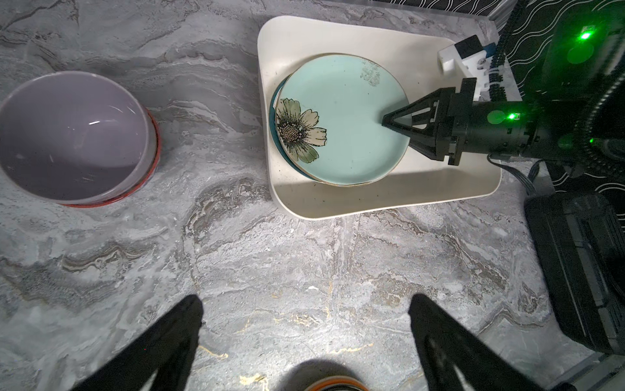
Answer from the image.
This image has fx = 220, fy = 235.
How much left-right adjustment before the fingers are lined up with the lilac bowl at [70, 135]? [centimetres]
Should be 24.6 cm to the left.
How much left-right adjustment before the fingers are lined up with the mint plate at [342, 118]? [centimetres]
Should be 5.6 cm to the right.
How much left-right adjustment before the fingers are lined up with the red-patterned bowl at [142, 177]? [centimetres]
Should be 16.5 cm to the left.
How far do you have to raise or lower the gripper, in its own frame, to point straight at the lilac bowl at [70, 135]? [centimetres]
Shift 2.7 cm up.
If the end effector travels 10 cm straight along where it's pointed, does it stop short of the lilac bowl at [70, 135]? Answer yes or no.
yes
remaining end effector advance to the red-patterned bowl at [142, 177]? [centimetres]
14.1 cm ahead.
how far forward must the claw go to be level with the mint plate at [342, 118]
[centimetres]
Around 27.5 cm to go.
